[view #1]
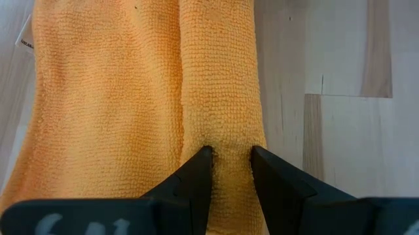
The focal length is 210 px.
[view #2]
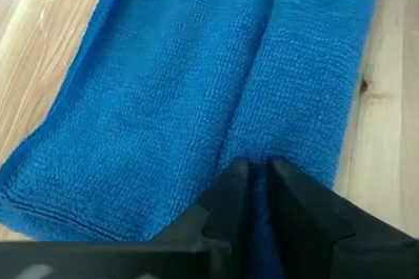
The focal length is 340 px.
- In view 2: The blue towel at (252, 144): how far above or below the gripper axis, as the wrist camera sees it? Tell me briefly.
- Looks like 9 millimetres up.
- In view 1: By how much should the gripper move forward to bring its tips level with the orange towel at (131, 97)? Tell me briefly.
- Approx. 29 millimetres.
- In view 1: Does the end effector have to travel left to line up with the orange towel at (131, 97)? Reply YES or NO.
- YES.
